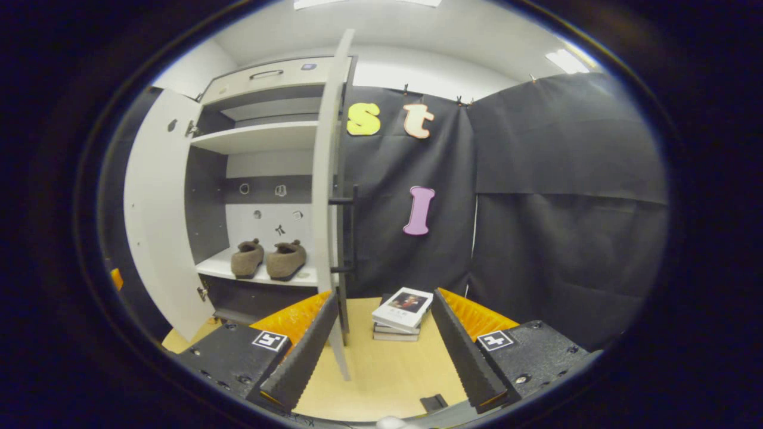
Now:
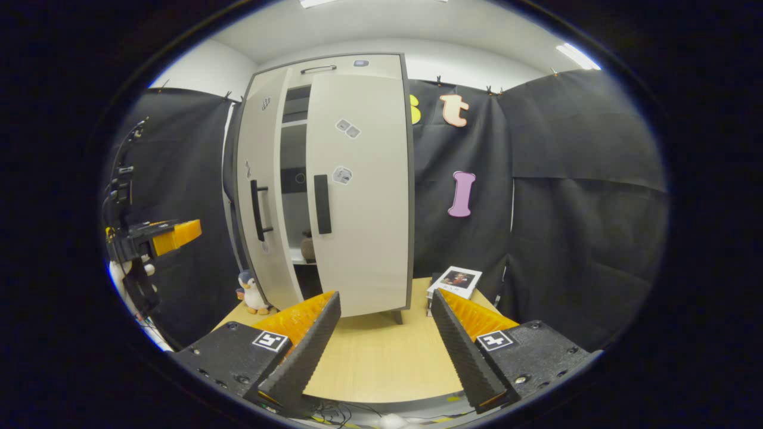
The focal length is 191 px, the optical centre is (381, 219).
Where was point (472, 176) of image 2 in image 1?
[431, 192]
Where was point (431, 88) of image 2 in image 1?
[395, 97]
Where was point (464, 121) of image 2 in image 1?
[426, 133]
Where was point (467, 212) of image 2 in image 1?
[425, 230]
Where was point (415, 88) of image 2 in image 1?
[379, 96]
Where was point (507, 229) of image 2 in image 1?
[468, 247]
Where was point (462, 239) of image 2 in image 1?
[418, 258]
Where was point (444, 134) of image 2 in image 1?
[403, 146]
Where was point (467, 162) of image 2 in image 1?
[427, 177]
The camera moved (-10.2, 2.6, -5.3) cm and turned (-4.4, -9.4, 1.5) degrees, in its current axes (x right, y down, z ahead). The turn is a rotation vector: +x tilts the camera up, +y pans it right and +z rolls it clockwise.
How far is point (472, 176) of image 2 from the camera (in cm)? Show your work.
In image 1: (431, 192)
Lens distortion: too large to triangulate
Depth by eye ≈ 100.5 cm
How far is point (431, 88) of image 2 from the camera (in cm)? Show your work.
In image 1: (395, 97)
Lens distortion: too large to triangulate
Depth by eye ≈ 94.5 cm
